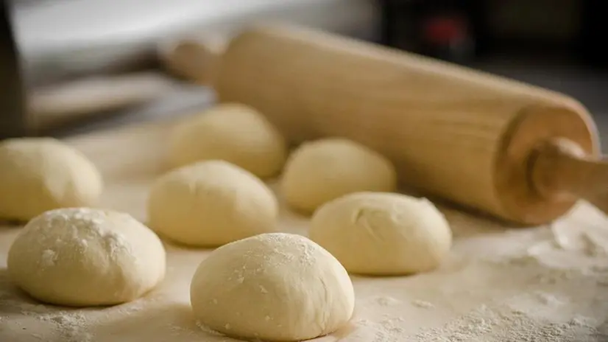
What is the true 3D distance from the dough ball located at column 86, row 258 to the wooden rolling pin located at column 416, row 117?
Answer:
25.4 centimeters.
Give an estimate of the overall length of the dough ball located at column 86, row 258.
Answer:
8.1 centimeters.
Test: the wooden rolling pin located at column 416, row 117 width greater than 10 centimeters? True or false?
Answer:
False.
closer to camera: the dough ball located at column 86, row 258 or the wooden rolling pin located at column 416, row 117?
Answer:
The dough ball.
